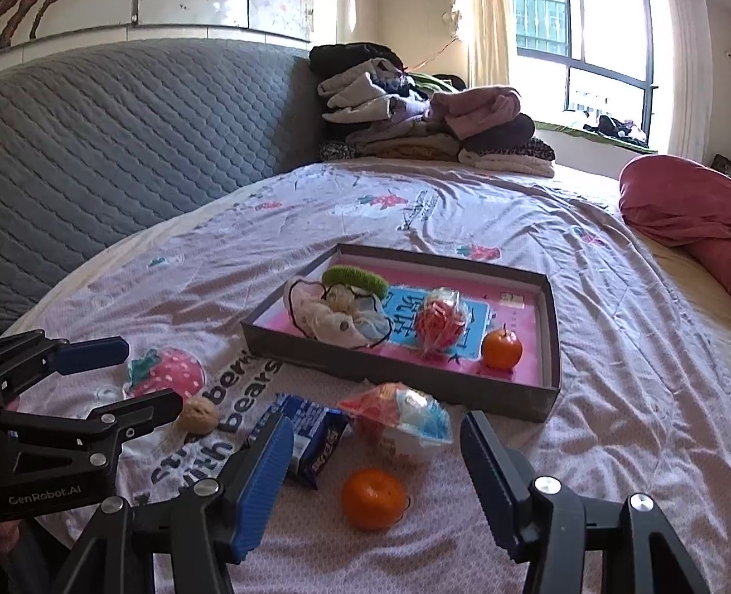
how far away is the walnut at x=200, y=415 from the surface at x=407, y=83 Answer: 166.0 cm
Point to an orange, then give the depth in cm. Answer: x=373, y=498, 17.6 cm
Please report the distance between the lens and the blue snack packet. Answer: 21.7 cm
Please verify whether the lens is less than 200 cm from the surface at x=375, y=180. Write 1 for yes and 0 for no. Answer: 1
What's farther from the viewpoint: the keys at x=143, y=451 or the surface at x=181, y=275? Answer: Not visible
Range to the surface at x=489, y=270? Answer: 43.6 cm
